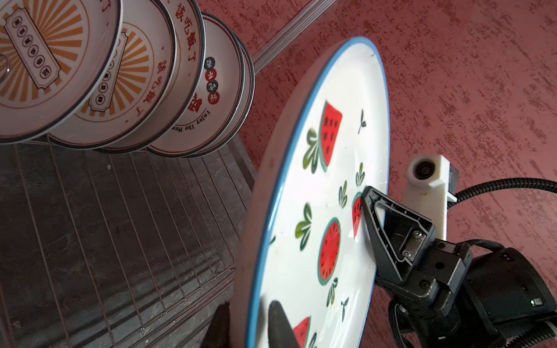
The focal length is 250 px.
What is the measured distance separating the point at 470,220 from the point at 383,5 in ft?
1.77

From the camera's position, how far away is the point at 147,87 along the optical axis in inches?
9.57

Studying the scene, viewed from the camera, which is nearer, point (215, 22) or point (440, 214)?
point (440, 214)

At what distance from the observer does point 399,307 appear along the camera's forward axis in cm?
26.7

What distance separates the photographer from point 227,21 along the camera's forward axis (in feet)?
1.99

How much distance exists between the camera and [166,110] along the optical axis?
0.25m

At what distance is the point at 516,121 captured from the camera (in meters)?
0.59

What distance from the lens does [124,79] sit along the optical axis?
9.69 inches

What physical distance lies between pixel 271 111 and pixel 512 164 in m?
0.58

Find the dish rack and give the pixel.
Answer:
(90,241)

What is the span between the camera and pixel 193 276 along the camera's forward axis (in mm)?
337

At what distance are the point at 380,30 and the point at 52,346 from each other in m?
0.83

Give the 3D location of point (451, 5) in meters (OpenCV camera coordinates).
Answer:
(0.400, -0.371, 0.637)

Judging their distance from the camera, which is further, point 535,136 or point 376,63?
point 535,136

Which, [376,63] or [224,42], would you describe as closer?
[376,63]

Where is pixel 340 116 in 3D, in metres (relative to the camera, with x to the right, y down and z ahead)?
(0.035, -0.031, 0.151)

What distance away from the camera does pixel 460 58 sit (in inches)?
24.76

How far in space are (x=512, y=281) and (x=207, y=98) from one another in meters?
0.39
